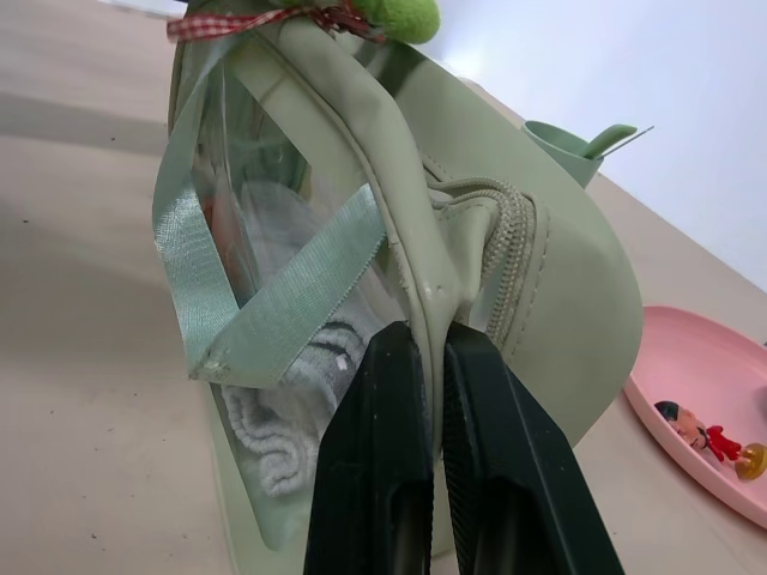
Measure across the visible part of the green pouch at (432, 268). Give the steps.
Real span ≈ 12.4 cm
Opposite edges: (180, 329), (608, 226)
Apparent span = √((608 − 180)² + (329 − 226)²) = 440 px
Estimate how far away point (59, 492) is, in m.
0.169
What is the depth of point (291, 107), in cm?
14.3
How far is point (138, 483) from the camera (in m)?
0.180
